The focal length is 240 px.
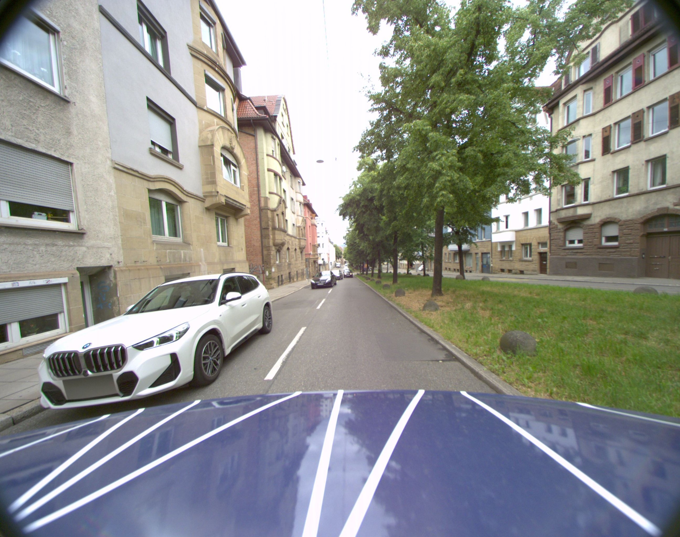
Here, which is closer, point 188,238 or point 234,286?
point 234,286

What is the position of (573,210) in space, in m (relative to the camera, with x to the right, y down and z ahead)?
(18.10, -4.68, 18.61)

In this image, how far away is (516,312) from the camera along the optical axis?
20.3ft

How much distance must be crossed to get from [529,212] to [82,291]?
32.5m

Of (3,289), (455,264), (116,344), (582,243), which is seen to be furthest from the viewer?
(455,264)

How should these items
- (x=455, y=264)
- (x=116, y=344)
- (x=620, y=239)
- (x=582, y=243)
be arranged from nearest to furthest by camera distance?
1. (x=116, y=344)
2. (x=620, y=239)
3. (x=582, y=243)
4. (x=455, y=264)

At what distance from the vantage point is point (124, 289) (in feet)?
23.0

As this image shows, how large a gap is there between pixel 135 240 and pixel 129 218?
2.27ft

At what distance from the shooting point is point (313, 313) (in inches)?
359

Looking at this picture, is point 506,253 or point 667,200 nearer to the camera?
point 667,200

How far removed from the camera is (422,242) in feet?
76.8

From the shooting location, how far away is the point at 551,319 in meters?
5.35

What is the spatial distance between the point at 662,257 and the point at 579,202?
6.01m

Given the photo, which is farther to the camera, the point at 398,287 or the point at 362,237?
the point at 362,237

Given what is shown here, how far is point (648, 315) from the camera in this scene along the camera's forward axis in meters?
5.12

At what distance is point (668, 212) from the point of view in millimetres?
13524

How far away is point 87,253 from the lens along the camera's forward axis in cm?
610

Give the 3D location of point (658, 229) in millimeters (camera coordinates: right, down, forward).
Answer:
(18917, -2489, 14263)

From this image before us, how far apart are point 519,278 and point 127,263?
27.2 metres

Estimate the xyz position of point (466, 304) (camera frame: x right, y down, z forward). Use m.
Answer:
(4.32, 1.13, 8.22)

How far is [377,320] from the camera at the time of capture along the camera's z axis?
758 centimetres

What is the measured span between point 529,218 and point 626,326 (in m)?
25.4

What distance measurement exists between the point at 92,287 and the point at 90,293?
168 millimetres
